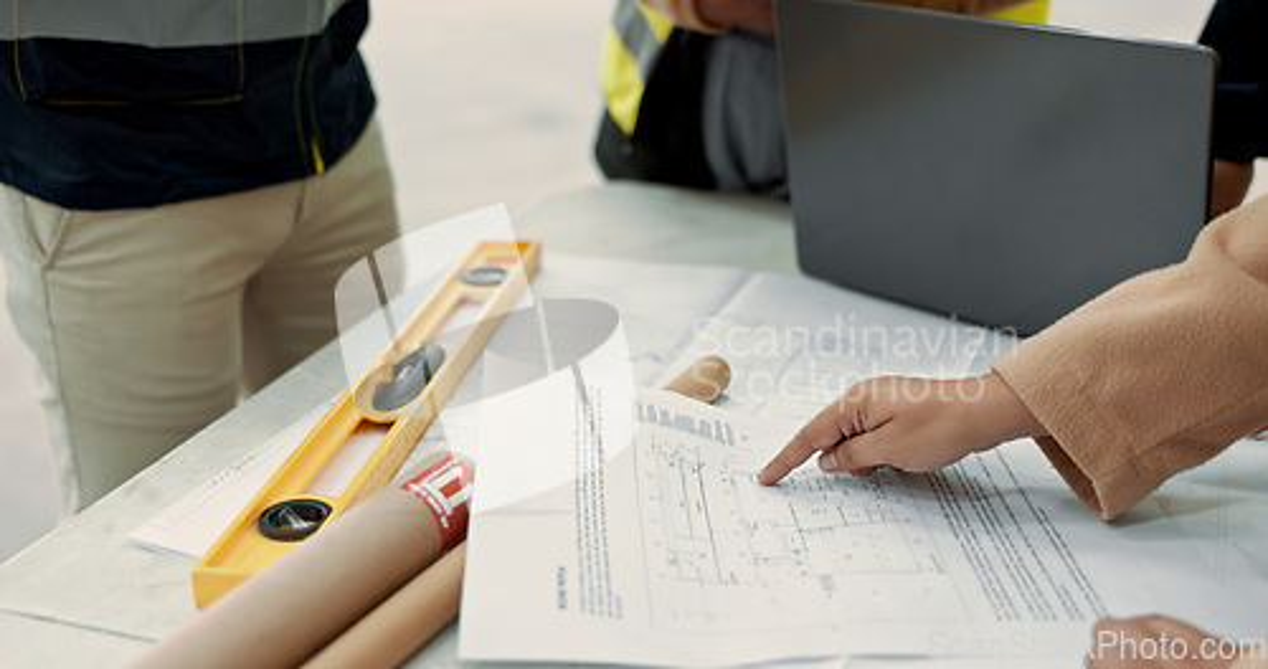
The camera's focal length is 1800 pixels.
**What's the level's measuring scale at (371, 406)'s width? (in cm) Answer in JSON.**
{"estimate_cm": 6.6}

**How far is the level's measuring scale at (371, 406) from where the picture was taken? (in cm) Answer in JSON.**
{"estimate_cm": 134.9}

